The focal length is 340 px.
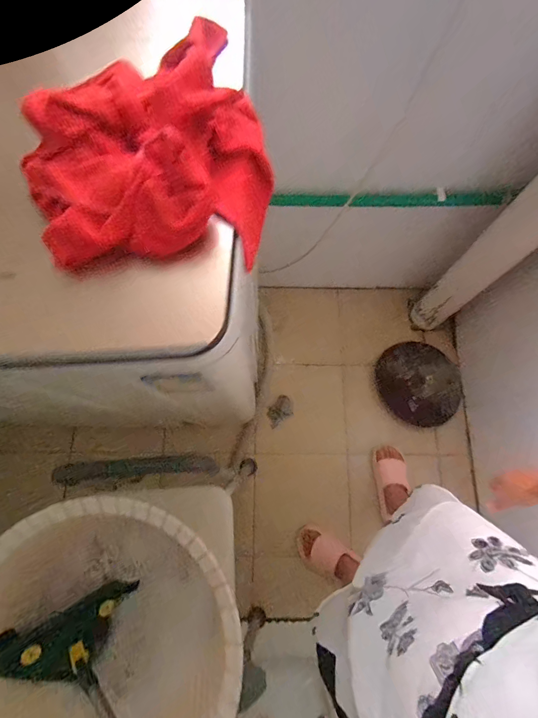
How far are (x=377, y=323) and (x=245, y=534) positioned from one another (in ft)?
2.79

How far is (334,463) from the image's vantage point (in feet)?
3.64

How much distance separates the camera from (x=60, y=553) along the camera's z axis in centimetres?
62.5

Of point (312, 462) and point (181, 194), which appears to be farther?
point (312, 462)

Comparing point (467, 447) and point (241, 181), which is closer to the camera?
point (241, 181)

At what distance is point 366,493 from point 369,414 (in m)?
0.25

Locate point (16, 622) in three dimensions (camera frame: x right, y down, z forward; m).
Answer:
(-0.411, 0.430, 0.554)

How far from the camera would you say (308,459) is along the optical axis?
1.11m

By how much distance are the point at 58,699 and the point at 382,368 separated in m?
1.09

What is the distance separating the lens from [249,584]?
101.0 cm

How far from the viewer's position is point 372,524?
1038 mm

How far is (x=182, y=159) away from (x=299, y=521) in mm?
1049

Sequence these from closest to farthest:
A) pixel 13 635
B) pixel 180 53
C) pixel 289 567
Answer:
pixel 180 53 → pixel 13 635 → pixel 289 567

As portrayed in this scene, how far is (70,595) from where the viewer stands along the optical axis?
61.2 centimetres

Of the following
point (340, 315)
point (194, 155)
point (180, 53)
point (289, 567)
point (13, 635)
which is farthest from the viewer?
point (340, 315)

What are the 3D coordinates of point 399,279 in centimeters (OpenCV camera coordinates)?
(45.7, -27.9, 119.3)

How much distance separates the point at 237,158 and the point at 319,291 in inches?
39.55

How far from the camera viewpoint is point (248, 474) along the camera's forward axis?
1.08 metres

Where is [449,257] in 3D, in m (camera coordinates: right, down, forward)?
(0.534, -0.299, 1.007)

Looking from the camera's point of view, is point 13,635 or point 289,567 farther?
point 289,567

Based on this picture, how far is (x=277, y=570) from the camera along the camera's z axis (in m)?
1.03

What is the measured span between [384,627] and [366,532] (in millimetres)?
652

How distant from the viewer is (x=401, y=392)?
1163 mm
